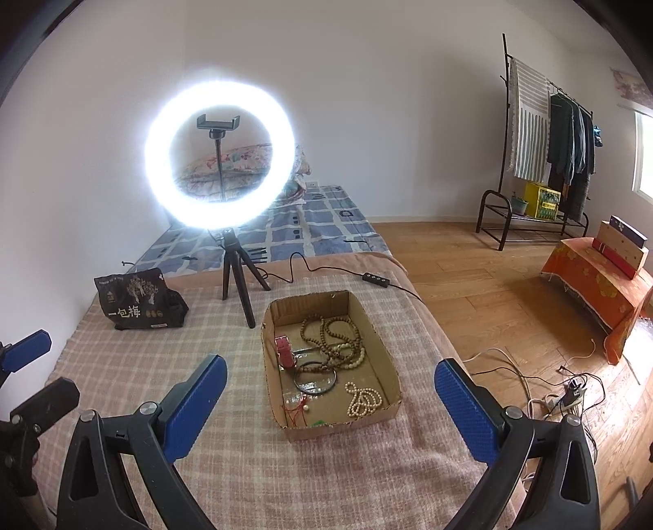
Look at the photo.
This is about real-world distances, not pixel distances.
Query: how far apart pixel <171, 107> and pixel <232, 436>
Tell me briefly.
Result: Just about 50.7 cm.
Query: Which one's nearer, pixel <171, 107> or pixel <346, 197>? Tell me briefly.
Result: Should be pixel <171, 107>.
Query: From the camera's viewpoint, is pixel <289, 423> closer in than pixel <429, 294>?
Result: yep
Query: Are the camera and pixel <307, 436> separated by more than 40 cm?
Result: nope
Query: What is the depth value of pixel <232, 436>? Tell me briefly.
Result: Close to 30.1 cm.
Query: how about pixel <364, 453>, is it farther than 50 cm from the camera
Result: nope
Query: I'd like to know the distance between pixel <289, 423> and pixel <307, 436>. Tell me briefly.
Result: That's roughly 4.6 cm.
